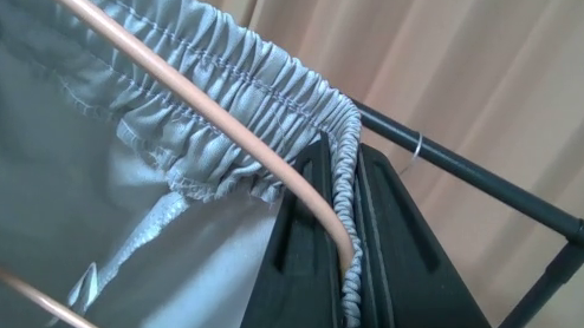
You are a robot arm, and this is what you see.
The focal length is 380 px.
**Question:** Camera-to-point x=563, y=161 range? Measure in inches. Leave out the unit.
**Answer:** 23.0

**Question:** What's the camera depth reading for point x=543, y=234? Measure in inches. Leave out the unit.
**Answer:** 25.3

**Question:** Distance of point x=439, y=208 from the lens? Measure in inches. Leave out the unit.
**Answer:** 27.3

